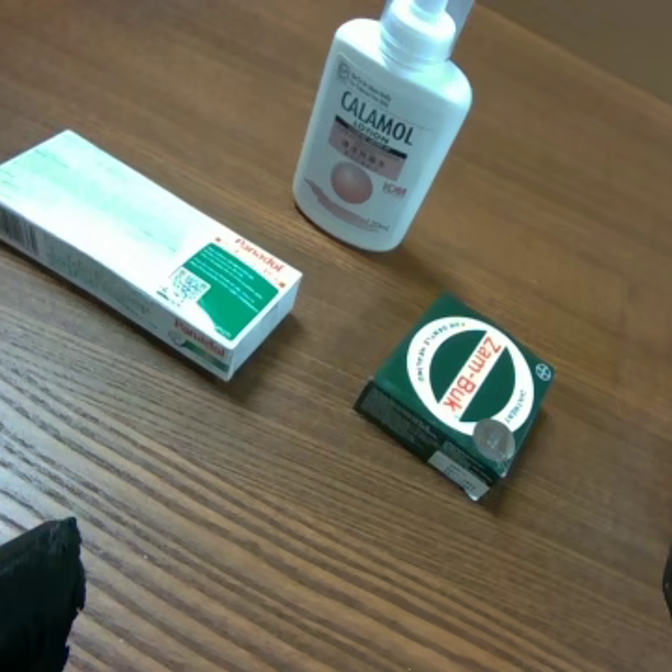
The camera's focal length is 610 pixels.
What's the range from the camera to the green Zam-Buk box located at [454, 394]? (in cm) About 24.0 centimetres.
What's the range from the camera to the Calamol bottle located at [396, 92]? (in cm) About 23.9 centimetres.
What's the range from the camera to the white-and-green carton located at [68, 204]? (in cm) About 23.2 centimetres.
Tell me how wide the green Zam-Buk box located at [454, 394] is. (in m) Around 0.061 metres across.
